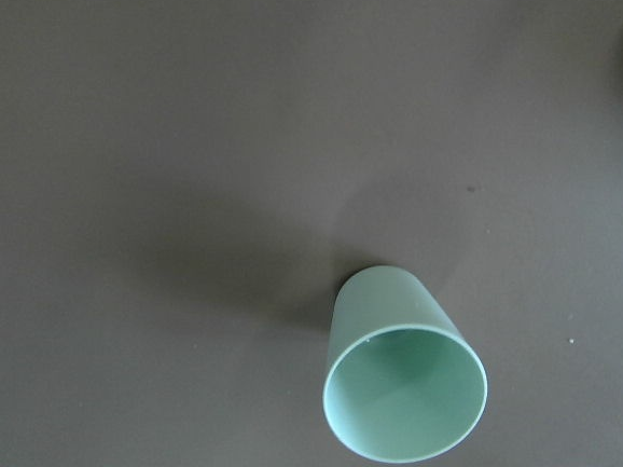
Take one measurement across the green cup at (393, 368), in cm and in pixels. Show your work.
True size ~ 7.1 cm
Edge pixels: (326, 419), (453, 324)
Size in pixels = sqrt((453 - 326)**2 + (419 - 324)**2) = 159 px
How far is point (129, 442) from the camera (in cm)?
32.7
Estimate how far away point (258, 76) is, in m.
0.26
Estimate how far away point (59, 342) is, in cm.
30.0
